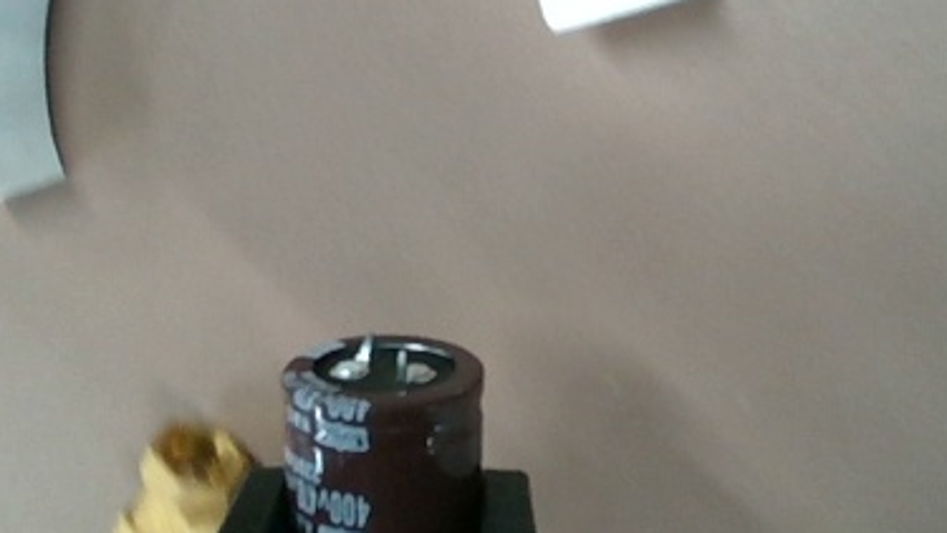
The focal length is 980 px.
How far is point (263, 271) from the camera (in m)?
0.245
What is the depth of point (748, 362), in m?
0.202
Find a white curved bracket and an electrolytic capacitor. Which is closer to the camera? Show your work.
White curved bracket: pixel (13, 23), depth ~ 24.8 cm
Electrolytic capacitor: pixel (380, 514), depth ~ 13.3 cm
Compare the depths: 13.3 < 24.8
Closer to the camera: electrolytic capacitor
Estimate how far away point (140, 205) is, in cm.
25.7
